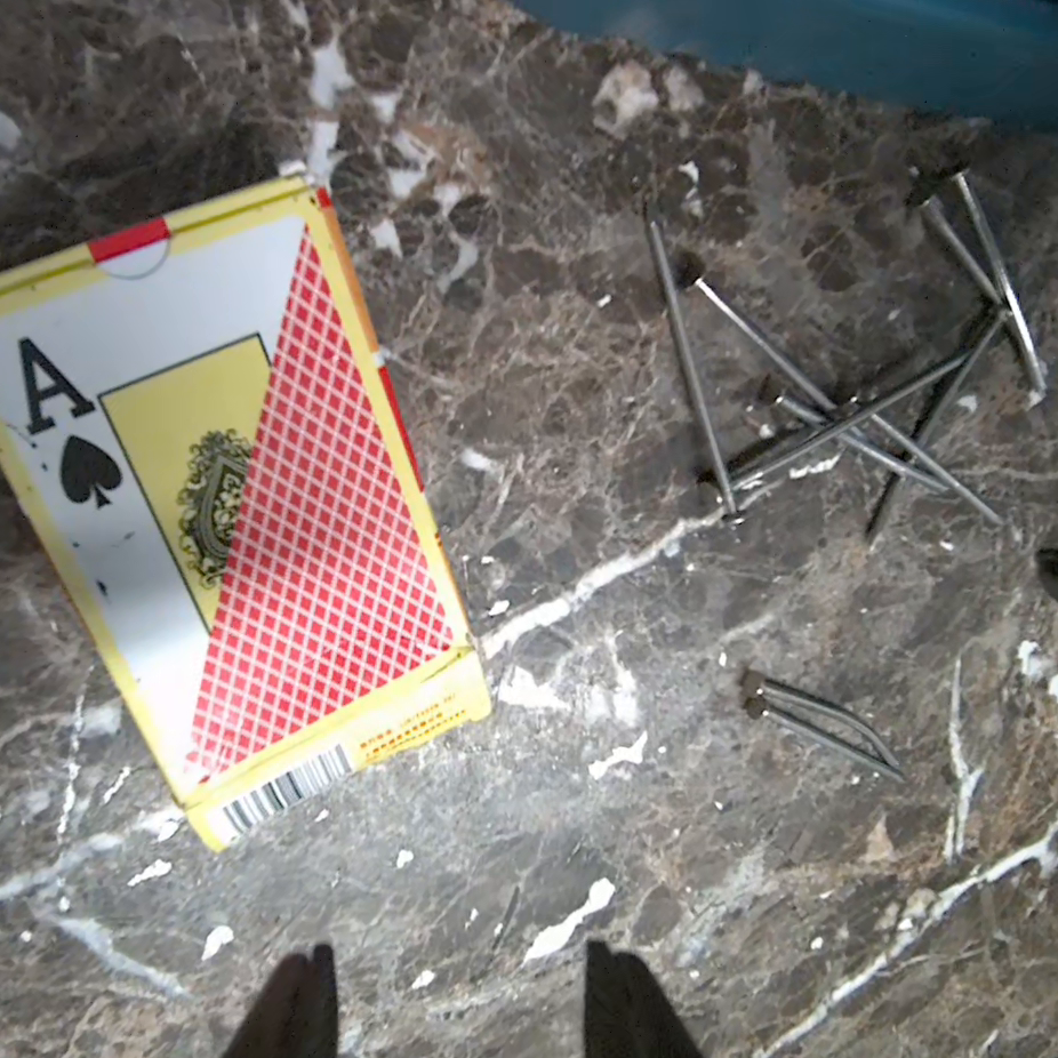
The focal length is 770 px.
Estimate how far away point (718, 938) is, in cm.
23.2
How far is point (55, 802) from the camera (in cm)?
15.6
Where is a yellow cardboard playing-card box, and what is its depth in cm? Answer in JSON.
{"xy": [168, 368], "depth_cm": 13.1}
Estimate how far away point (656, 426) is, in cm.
19.0
